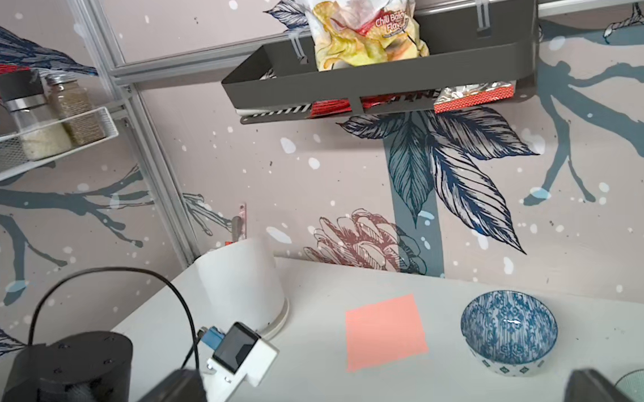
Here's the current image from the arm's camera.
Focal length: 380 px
From this vantage point, how far off is pixel [384, 367], in mm? -> 549
I'd like the distance from the camera to pixel [246, 307]. [mm] -> 631
Straight-line distance, pixel [140, 232] to pixel [343, 286], in mm? -> 494
am i right that pixel [343, 286] is further from camera than pixel [140, 232]
Answer yes or no. -> No.
Tell me how far into the scene pixel [311, 284] sits, measured from the camera. [mm] -> 761
From the camera, how far is pixel [243, 84], in mm? -> 508
Not the pixel distance, the real one: how far is pixel [246, 307] from pixel [243, 84], in mm? -> 319
